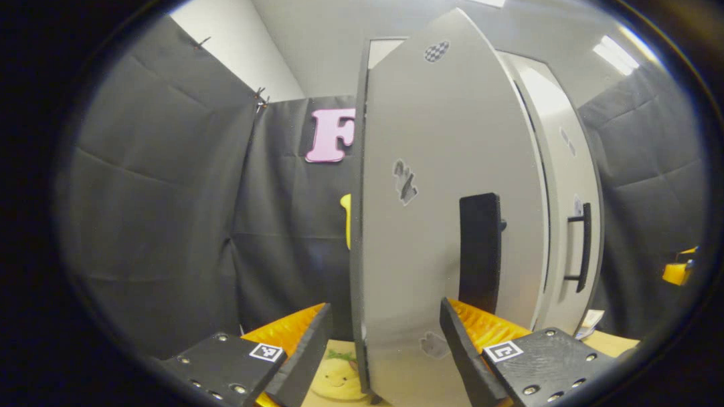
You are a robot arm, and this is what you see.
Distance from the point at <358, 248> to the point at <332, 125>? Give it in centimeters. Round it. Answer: 90 cm
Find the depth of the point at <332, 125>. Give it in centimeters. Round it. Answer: 105 cm
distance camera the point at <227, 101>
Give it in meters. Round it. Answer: 0.82 m
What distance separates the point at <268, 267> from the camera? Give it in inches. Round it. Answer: 35 in
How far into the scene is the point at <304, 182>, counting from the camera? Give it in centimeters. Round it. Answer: 99 cm
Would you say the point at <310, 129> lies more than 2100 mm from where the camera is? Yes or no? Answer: no
